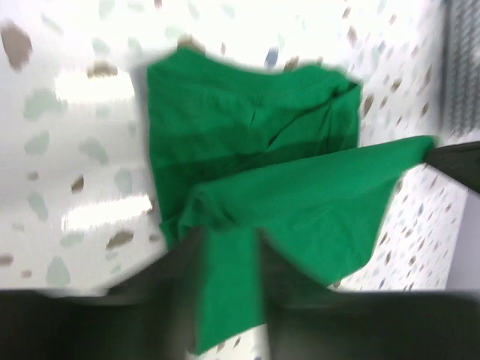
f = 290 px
- the green t-shirt at x=248, y=135 lateral side vs the fingertips: Right.
- the green t-shirt at x=248, y=135 offset from the jaw tips along pointing direction: 0.093 m.
